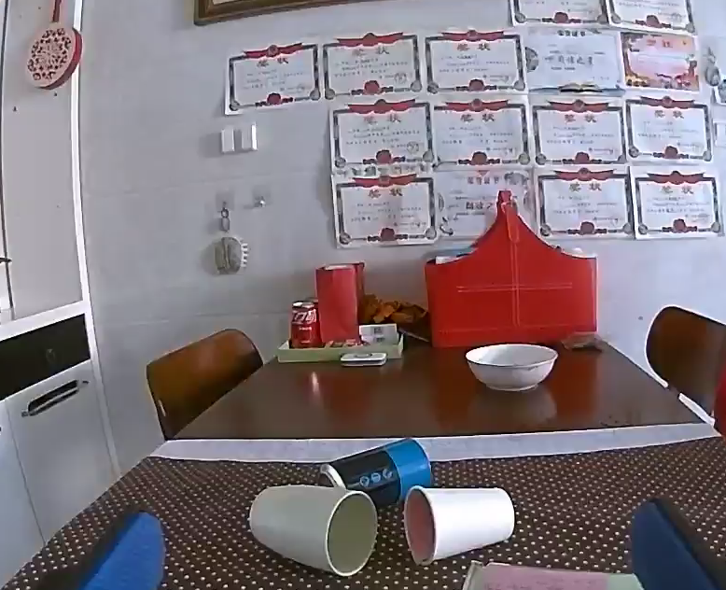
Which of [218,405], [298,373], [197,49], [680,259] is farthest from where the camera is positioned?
[197,49]

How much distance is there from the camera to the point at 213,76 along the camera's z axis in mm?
1619

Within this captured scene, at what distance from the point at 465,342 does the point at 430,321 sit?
0.117 metres

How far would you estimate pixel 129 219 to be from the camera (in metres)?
1.717

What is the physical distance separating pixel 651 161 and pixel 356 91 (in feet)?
2.825

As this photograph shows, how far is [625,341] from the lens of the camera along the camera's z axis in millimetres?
1535

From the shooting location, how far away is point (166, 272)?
1.718 m

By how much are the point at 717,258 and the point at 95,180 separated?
1.942 m

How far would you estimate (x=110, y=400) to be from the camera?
1.807 m

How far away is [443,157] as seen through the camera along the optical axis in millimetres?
1552

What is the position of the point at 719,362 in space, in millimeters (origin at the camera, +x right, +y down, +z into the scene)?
(717, 123, 995)

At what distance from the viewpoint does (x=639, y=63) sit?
1.430 metres

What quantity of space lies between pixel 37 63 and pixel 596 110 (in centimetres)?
179.3

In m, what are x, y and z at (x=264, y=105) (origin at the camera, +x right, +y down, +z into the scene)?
(-0.290, -0.555, 1.609)

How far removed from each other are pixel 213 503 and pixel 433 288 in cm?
86.5

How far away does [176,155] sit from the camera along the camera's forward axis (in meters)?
1.668

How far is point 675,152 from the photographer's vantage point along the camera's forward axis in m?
1.450

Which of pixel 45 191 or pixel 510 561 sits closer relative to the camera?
pixel 510 561

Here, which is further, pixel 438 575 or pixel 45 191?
pixel 45 191

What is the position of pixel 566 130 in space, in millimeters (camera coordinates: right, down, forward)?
(558, -468, 1491)

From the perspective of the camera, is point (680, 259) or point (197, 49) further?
point (197, 49)

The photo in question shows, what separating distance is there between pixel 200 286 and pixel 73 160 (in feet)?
2.060

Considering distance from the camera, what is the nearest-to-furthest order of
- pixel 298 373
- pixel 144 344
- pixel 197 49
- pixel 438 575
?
pixel 438 575 → pixel 298 373 → pixel 197 49 → pixel 144 344
